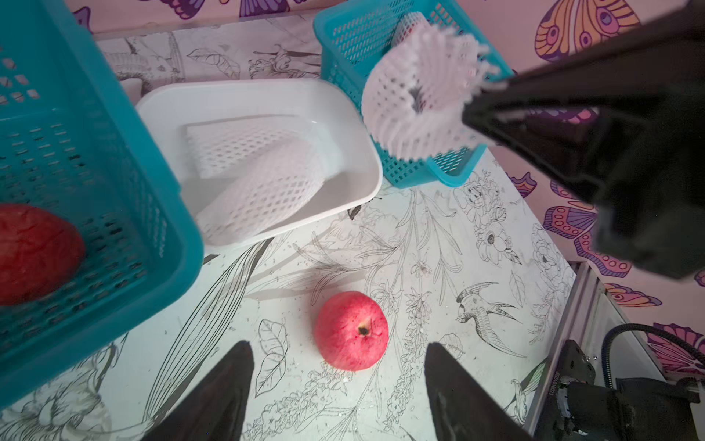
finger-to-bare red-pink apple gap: 147 millimeters
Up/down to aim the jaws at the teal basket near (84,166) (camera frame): Up
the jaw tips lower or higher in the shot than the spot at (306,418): Higher
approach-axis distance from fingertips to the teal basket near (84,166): 173 millimeters
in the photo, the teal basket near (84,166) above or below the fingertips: Above
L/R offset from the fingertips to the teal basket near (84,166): Left: 249 millimeters
